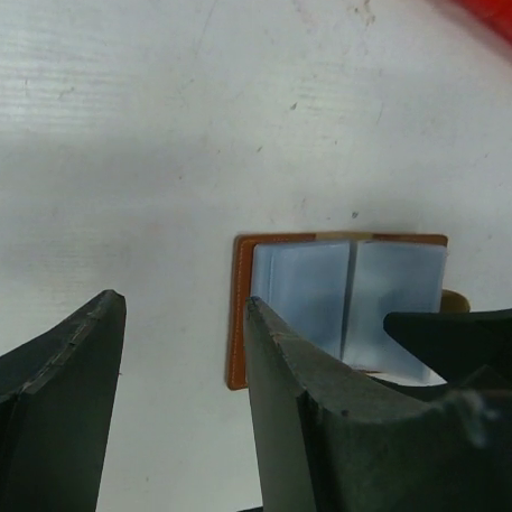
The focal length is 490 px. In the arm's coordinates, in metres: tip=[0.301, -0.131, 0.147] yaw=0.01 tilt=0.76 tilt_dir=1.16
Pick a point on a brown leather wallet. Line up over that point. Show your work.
Brown leather wallet: at (248, 240)
Going straight down, the gripper lands at: (104, 231)
Gap right in the image ~ 0.088 m
Gap up in the image ~ -0.010 m
Image right, in the arm's axes = (cos(yaw), sin(yaw)) = (cos(0.01), sin(0.01)) = (1.000, 0.010)
Image up, in the arm's axes = (-sin(yaw), cos(yaw)) = (-0.010, 1.000)
Move = gap right * image right + gap up * image up = 0.088 * (1.000, 0.010) + (-0.010) * (-0.010, 1.000) = (0.088, -0.009) m
Target = tip + move = (0.301, -0.131) + (0.088, -0.009) = (0.389, -0.140) m
Length of the move = sqrt(0.088**2 + (-0.009)**2) = 0.088 m
Lined up before moving (within 0.02 m)? 0.088 >= 0.02, so no
